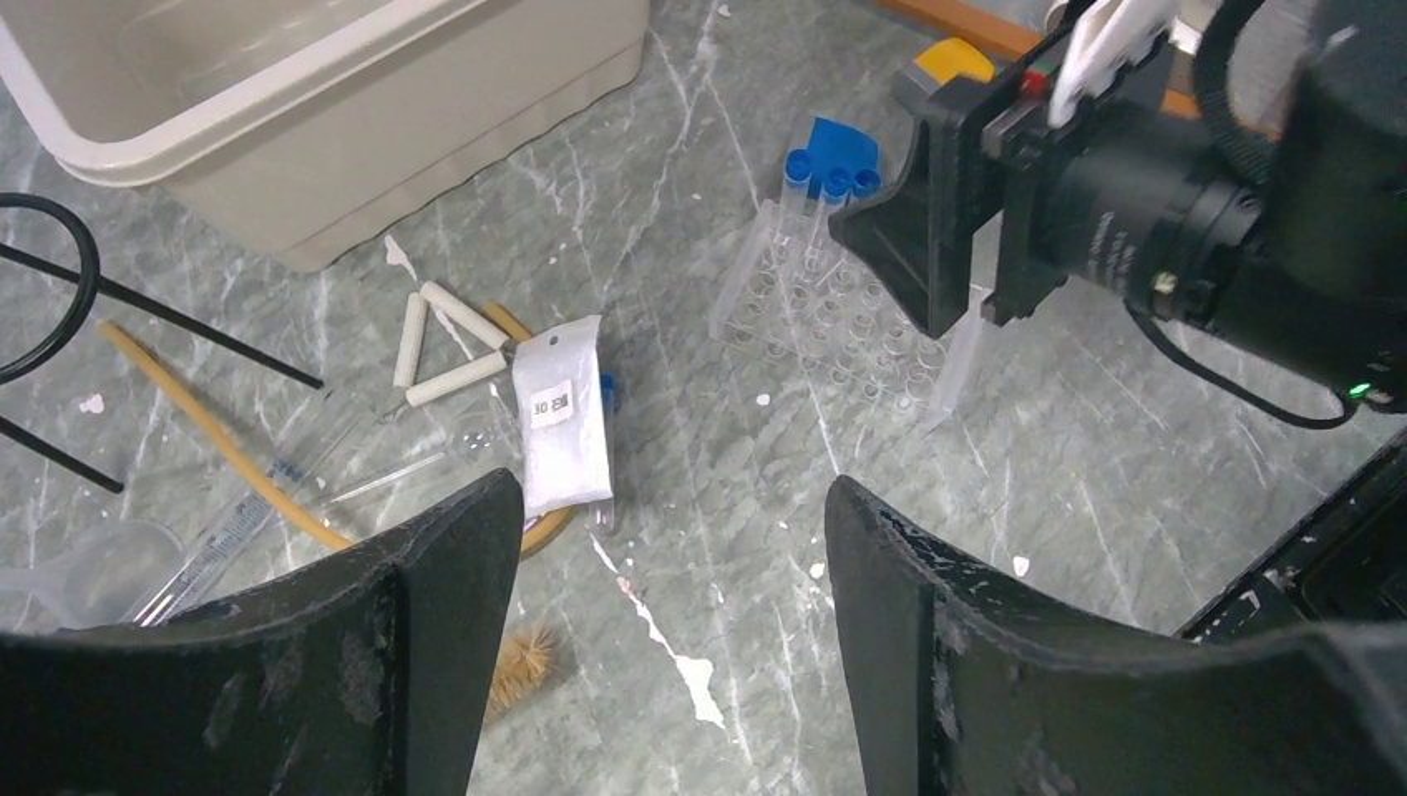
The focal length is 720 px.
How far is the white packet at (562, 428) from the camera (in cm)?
38.2
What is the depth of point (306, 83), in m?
0.283
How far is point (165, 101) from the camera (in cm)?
40.0
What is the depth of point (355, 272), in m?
0.410
